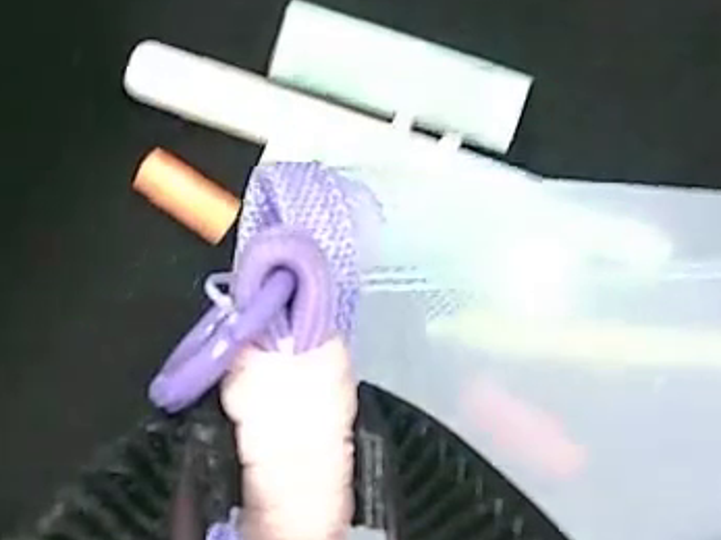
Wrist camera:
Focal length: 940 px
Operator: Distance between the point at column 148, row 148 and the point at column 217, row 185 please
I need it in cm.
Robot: 2.0cm
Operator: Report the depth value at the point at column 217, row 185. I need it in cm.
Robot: 24.4cm
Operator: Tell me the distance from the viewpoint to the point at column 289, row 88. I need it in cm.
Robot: 23.8cm
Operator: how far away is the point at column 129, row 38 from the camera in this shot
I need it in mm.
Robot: 233mm
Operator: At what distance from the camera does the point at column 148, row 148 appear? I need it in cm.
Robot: 24.0cm
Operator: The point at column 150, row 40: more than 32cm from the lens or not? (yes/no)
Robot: no
